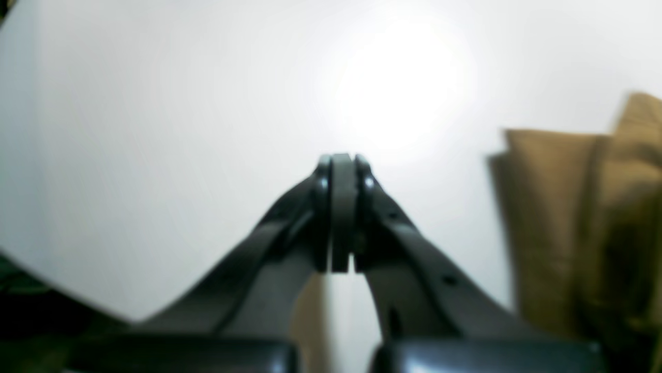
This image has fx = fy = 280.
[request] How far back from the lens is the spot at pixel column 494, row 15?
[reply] 18.5 cm.
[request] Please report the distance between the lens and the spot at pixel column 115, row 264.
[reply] 15.5 cm.
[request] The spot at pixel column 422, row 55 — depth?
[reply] 18.0 cm.
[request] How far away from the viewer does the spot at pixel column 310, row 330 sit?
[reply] 14.5 cm.
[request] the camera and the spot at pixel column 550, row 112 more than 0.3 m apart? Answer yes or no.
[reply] No.
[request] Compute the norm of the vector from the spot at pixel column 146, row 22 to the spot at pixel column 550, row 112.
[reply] 27.1 cm.
